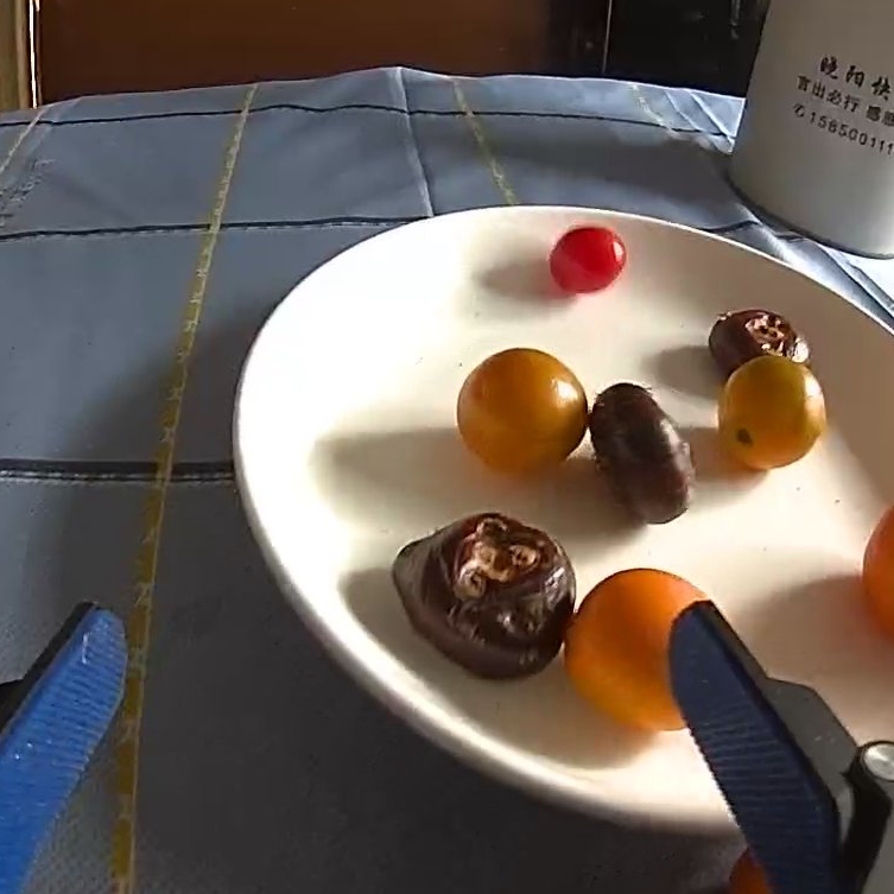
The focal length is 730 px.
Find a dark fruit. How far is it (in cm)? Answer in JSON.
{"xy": [484, 595], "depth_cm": 16.0}
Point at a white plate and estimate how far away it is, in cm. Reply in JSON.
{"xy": [356, 298], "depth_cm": 25.2}
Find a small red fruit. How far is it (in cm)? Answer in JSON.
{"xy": [584, 257], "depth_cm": 27.8}
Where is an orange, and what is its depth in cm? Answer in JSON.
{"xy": [626, 664], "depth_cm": 14.1}
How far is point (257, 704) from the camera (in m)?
0.169
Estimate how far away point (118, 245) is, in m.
0.332
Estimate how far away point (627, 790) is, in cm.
12.1
